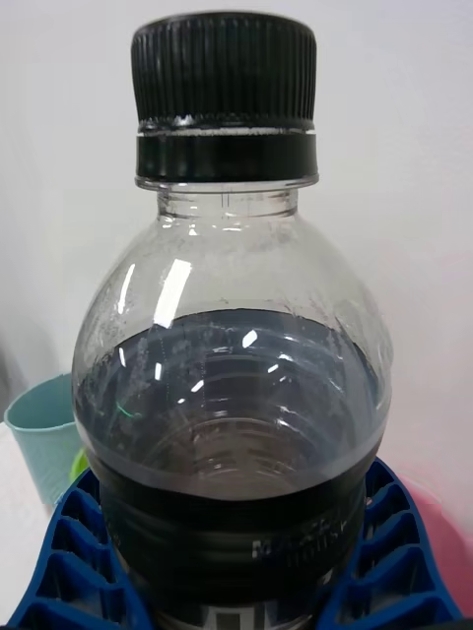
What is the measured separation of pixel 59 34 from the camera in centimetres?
51.1

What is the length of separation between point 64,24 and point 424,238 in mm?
531

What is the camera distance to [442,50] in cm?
23.0

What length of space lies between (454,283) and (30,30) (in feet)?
2.178

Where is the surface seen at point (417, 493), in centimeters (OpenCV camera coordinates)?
(14.4, 13.7, 29.8)

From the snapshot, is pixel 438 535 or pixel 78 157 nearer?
pixel 438 535

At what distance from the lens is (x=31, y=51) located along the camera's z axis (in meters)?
0.576

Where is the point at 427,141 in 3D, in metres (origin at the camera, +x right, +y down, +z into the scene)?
(0.127, -0.116, 0.250)

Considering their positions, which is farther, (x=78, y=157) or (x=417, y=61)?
(x=78, y=157)

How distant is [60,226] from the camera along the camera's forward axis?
0.713m

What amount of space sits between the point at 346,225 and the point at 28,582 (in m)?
0.597

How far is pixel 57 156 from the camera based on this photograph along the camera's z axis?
0.628m

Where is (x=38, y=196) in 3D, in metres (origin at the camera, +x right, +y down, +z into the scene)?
(-0.367, -0.231, 0.729)

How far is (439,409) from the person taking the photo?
0.302 meters

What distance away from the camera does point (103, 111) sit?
1.651 feet

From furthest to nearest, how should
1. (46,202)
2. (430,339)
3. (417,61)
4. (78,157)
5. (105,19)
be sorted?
(46,202) > (78,157) > (105,19) > (430,339) > (417,61)

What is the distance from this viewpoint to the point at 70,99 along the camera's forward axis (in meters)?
0.548

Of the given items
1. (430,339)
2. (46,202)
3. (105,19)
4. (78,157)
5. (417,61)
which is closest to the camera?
(417,61)

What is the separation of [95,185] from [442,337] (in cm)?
51.5

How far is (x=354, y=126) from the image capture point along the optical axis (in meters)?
0.281

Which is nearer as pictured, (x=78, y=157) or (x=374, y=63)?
(x=374, y=63)

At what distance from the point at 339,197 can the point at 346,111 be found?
0.200 feet

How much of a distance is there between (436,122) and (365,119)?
4.9 cm
